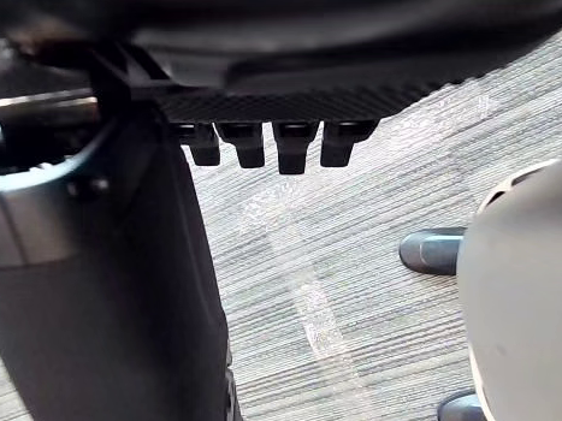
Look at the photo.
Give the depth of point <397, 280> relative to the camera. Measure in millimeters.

~537 mm

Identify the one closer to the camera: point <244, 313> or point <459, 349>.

Point <459, 349>

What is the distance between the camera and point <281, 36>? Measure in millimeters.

~44 mm

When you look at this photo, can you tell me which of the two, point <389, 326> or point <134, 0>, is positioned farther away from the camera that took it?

Point <389, 326>

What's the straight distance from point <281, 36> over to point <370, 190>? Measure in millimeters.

~530 mm

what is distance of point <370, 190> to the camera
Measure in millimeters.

~556 mm

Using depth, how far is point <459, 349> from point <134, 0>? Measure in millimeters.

~580 mm

